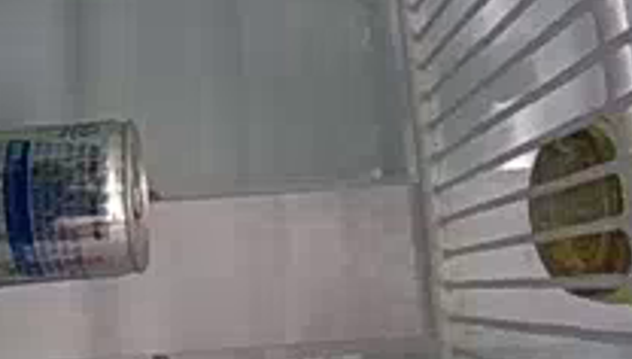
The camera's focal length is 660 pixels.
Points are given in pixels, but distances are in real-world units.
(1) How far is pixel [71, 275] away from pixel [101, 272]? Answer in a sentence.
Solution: Measured point to point, pixel [71, 275] and pixel [101, 272] are 1.0 centimetres apart.
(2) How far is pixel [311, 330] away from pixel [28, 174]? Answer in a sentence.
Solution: Measured point to point, pixel [311, 330] and pixel [28, 174] are 20.3 centimetres apart.
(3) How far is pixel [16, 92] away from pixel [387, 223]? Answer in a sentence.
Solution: Measured point to point, pixel [16, 92] and pixel [387, 223] are 22.3 centimetres apart.
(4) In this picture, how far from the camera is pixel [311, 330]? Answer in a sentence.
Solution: Along the camera's viewing axis, pixel [311, 330] is 35.6 centimetres out.
